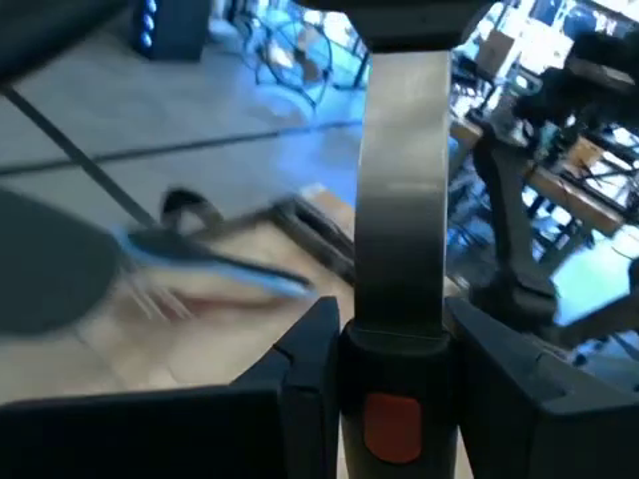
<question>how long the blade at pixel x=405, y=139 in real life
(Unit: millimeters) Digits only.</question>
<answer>54</answer>
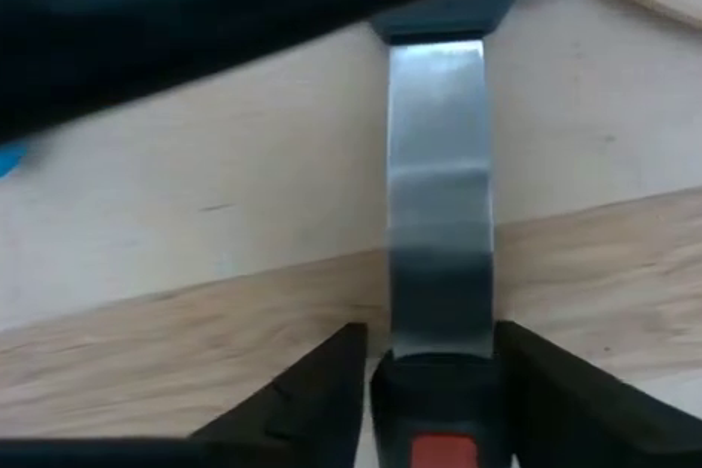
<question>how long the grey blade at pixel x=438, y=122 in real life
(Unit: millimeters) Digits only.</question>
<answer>50</answer>
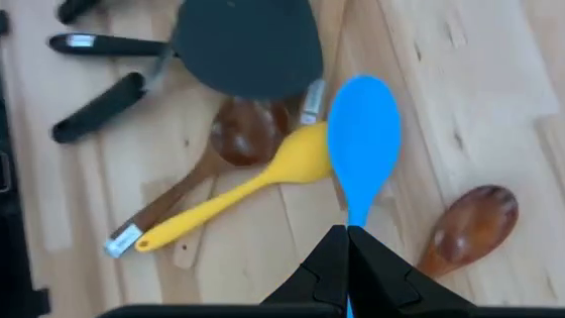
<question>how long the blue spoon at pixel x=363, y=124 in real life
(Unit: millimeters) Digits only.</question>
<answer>106</answer>
